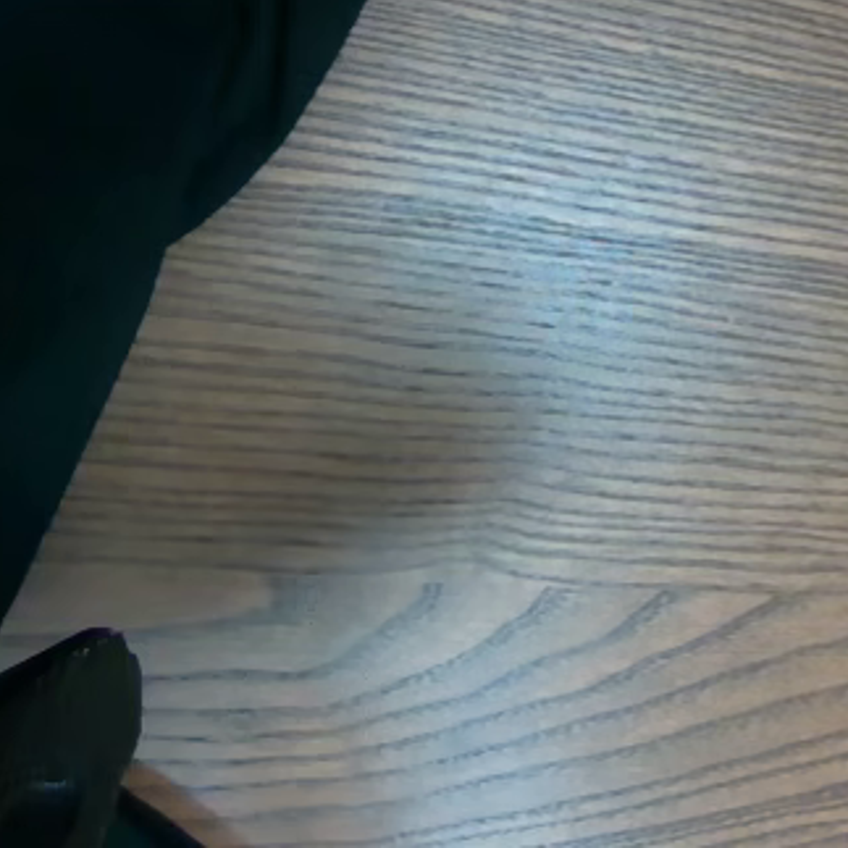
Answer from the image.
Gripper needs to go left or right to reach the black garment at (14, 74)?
left

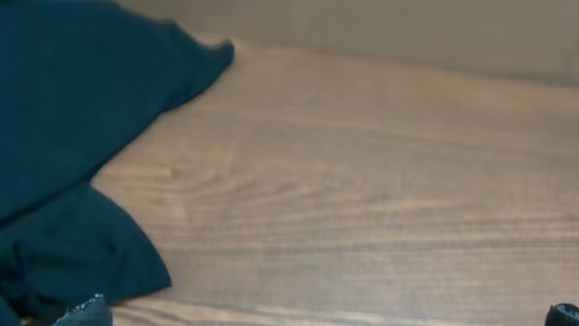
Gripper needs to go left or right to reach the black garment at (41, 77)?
left

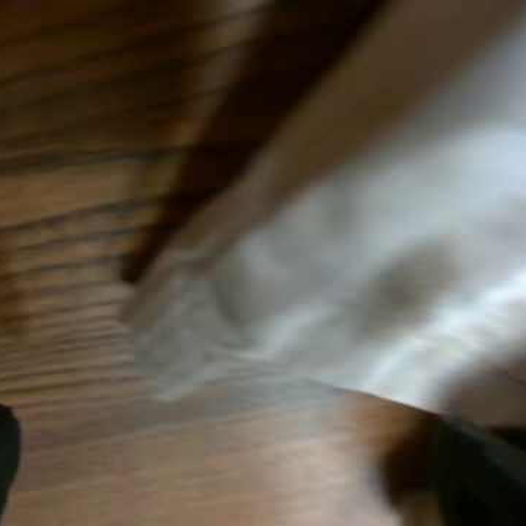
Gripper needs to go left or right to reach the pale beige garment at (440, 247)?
right

